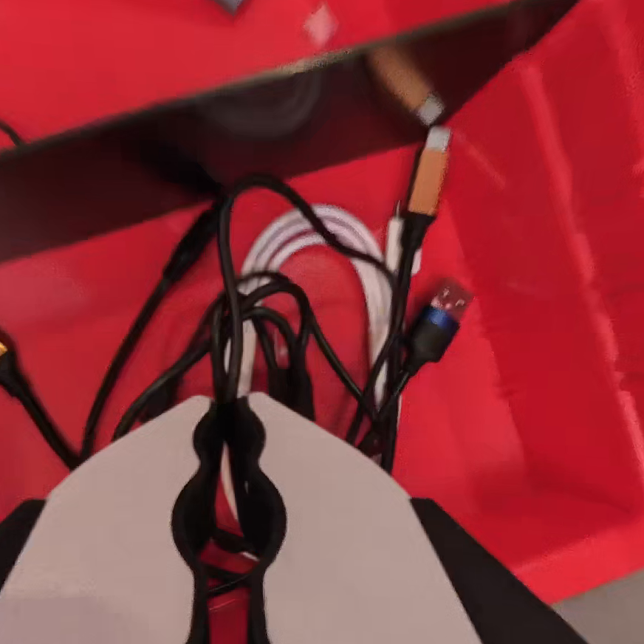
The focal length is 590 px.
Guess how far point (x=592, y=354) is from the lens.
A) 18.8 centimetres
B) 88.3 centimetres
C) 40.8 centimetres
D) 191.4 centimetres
A) 18.8 centimetres
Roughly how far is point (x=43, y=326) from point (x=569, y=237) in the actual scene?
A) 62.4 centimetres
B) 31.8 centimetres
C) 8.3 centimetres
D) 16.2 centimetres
D) 16.2 centimetres
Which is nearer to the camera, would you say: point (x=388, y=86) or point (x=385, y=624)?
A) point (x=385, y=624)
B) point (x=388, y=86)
A) point (x=385, y=624)
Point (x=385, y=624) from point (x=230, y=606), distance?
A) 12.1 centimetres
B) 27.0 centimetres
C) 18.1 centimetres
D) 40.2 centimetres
A) 12.1 centimetres
